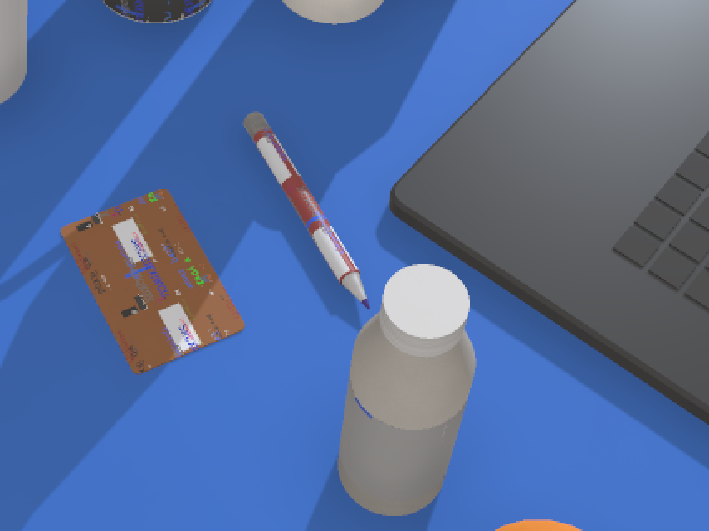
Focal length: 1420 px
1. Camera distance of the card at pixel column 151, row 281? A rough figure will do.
Around 25 inches.
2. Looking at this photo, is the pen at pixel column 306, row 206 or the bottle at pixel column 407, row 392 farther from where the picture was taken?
The pen is further away.
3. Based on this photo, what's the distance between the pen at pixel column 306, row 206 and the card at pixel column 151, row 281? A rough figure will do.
My estimate is 3 inches.
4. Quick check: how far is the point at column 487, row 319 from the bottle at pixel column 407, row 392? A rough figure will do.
I get 6 inches.
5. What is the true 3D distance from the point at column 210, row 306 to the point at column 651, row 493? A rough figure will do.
8 inches or so.
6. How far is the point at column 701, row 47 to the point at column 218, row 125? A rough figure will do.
It comes to 10 inches.
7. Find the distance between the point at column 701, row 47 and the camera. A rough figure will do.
Estimated at 29 inches.
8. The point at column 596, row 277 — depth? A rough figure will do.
Maybe 25 inches.
